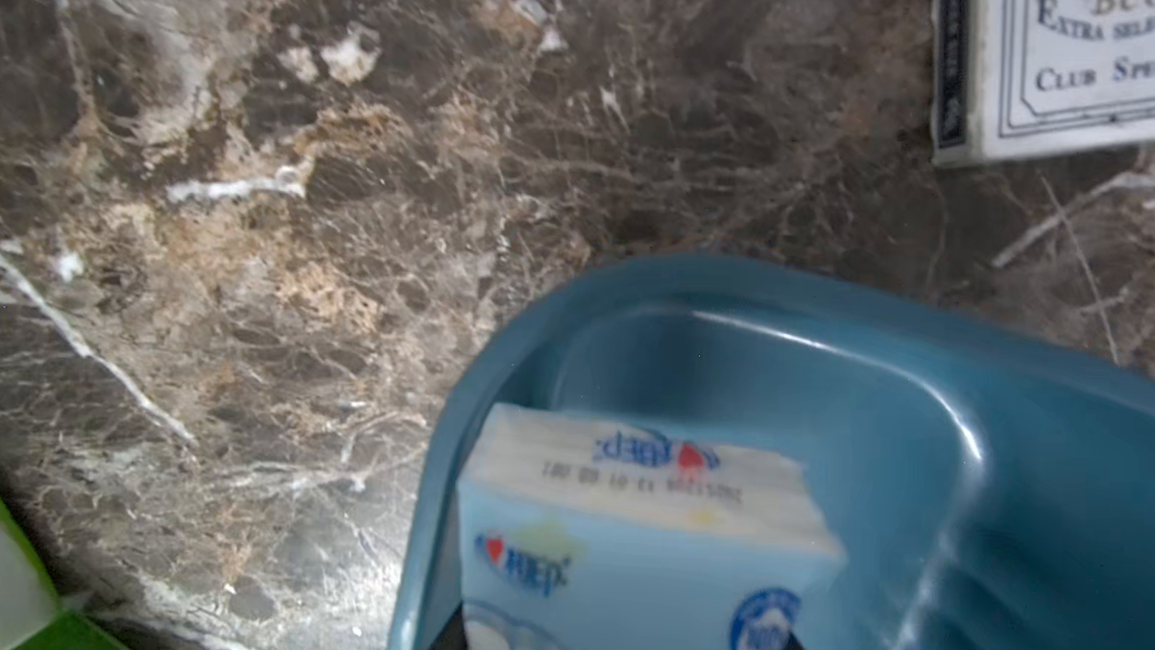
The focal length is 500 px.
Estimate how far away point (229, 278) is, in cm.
15.4
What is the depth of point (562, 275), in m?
0.151
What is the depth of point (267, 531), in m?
0.170
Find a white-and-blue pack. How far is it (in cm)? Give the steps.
Pixel: (646, 547)
Edges: (462, 578), (831, 578)
Apparent span = 831 - 462 = 369 px
Real span: about 4.6 cm
Depth = focal length * real span / apparent span = 500 * 4.6 / 369 = 6.2 cm
